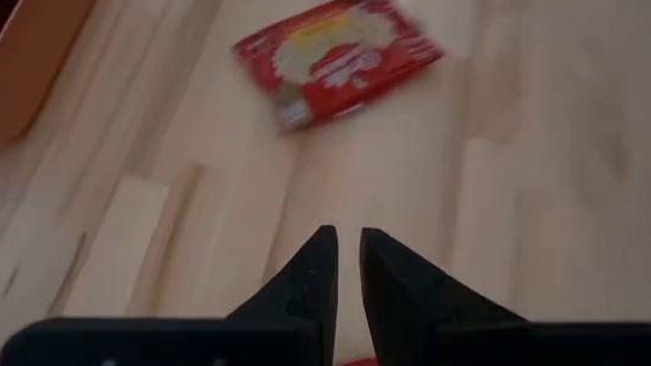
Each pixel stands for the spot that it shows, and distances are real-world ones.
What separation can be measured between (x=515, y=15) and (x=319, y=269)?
41.6 centimetres

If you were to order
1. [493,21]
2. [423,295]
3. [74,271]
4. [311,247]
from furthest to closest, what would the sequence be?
[493,21] > [74,271] > [311,247] > [423,295]

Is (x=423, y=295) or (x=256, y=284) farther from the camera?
(x=256, y=284)

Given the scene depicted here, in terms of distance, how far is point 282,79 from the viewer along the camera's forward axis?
1.116 ft

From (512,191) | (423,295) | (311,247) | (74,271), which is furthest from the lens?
(512,191)

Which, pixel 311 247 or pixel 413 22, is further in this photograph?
pixel 413 22

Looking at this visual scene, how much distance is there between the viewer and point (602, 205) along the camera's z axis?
0.33m

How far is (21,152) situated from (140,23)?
0.514ft

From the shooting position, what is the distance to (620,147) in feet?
1.15

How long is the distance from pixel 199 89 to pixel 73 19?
136mm

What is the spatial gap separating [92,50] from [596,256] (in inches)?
18.55

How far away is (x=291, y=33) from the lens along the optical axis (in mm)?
358

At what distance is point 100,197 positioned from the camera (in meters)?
0.31

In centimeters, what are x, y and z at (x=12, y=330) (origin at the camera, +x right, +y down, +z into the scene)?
(-22.4, 10.6, 27.3)

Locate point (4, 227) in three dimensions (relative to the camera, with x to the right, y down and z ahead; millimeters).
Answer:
(-250, 35, 295)

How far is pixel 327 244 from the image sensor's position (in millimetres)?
91

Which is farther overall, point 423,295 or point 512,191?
point 512,191

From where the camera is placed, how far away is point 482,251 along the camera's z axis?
0.31 meters

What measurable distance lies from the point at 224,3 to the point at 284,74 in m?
0.11

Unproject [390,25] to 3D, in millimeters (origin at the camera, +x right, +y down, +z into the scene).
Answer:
(61, -147, 365)

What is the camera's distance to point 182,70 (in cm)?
35.0

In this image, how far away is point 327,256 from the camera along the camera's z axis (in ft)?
0.28

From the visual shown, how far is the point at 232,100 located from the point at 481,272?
25.1 centimetres
